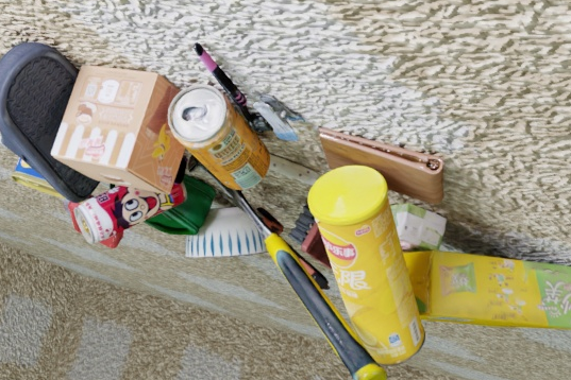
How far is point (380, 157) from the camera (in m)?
0.887
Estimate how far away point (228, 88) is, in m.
0.826
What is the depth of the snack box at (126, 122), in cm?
91.8
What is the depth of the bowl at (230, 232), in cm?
134.4
